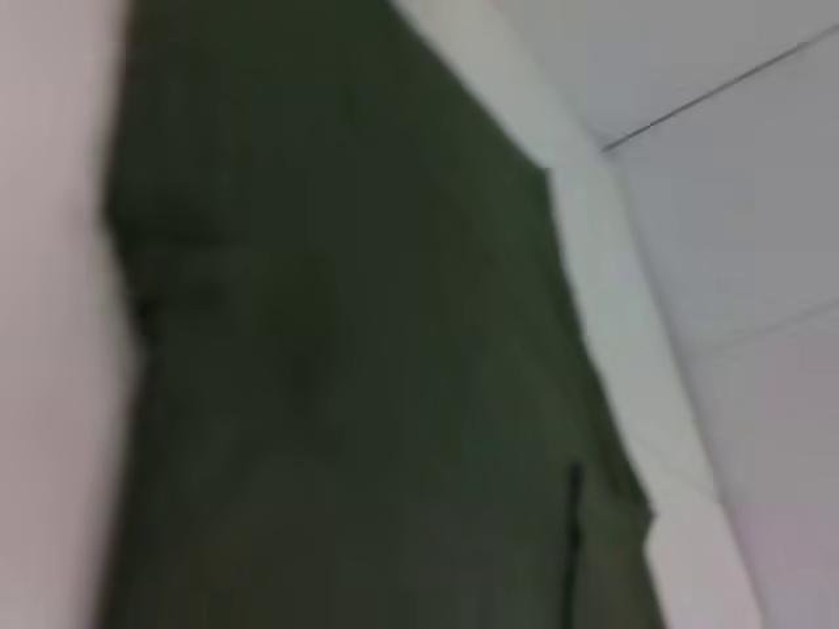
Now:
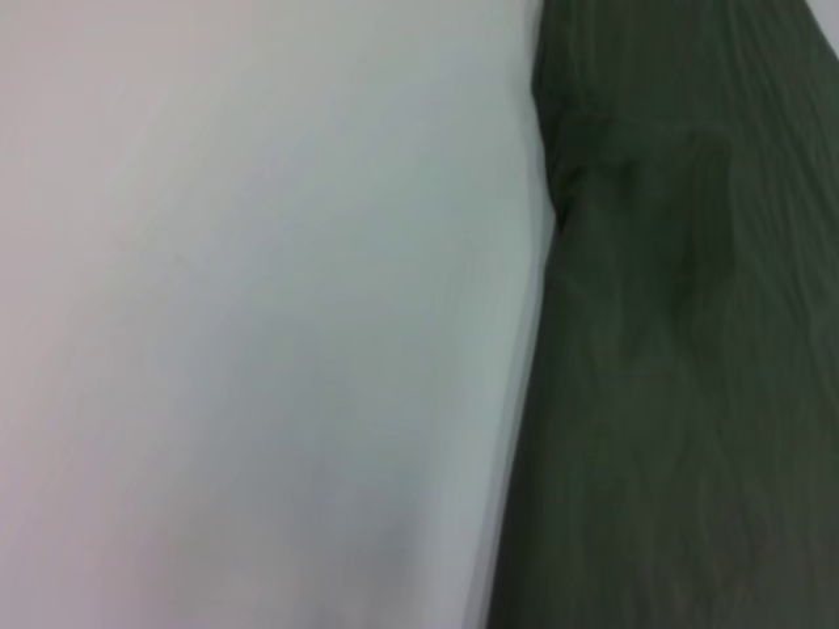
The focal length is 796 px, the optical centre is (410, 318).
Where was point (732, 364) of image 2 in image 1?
[366, 447]
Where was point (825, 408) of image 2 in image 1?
[478, 455]
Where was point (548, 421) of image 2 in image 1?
[120, 588]
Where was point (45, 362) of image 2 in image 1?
out of view
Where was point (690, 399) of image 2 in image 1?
[313, 500]
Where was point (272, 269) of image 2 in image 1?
out of view
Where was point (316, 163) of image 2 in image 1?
out of view
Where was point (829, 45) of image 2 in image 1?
[472, 100]
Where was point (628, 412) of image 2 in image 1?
[230, 541]
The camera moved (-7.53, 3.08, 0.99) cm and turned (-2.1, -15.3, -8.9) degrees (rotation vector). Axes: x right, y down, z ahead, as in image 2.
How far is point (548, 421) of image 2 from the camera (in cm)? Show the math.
Match in image 1: (120, 588)
Lens distortion: small
Corrected for the turn = (120, 588) rotated by (2.1, 15.3, 8.9) degrees = (313, 511)
Shift in x = 313 - 548 = -235 px
Pixels from centre = 313 - 410 = -97 px
Depth = (focal length * move right - pixels from centre * move ahead) / shift = (796 * (-7.53) - (-97) * 0.99) / (-235) = (-5993.88 - (-96.03)) / (-235) = -5897.85 / (-235) = 25.1 cm
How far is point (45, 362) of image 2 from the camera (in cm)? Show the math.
Match in image 1: out of view, so can't triangulate
Depth ~ 14.8 cm
